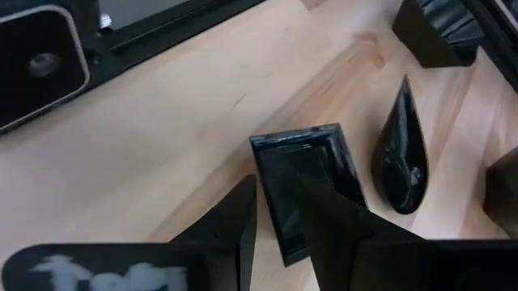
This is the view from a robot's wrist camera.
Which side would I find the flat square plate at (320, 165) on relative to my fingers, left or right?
Right.

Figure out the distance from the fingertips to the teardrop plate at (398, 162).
107 mm.

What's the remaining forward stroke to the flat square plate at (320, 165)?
47 mm.

